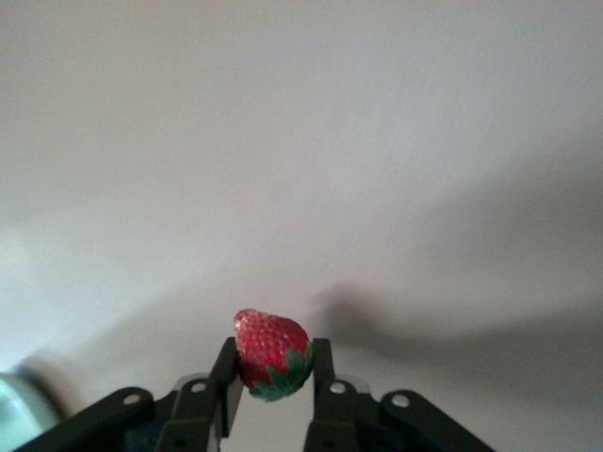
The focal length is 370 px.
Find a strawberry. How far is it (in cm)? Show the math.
Pixel: (273, 344)
Opposite edges: (271, 314), (278, 399)
Size in the image = sqrt((278 - 271)^2 + (399 - 314)^2) = 85 px
Physical size: about 3.1 cm
Distance = focal length * physical size / size in the image = 370 * 3.1 / 85 = 13.5 cm
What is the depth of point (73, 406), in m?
0.35
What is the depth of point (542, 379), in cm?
14.3
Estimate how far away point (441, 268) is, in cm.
15.6
